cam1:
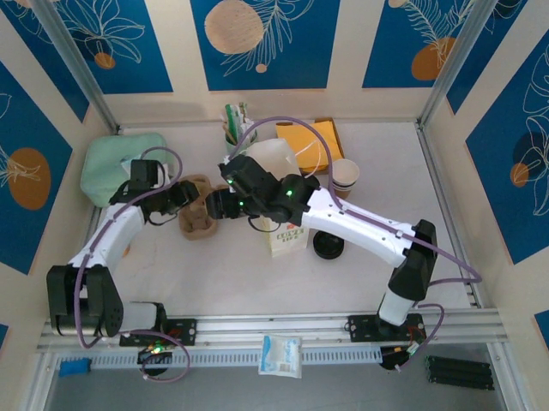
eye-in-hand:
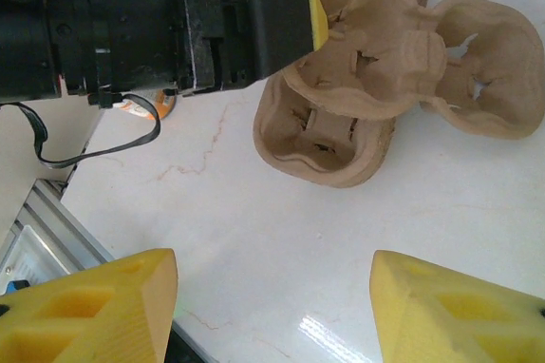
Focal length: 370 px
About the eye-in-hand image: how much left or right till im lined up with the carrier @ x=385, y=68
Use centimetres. 8.3 cm to the right
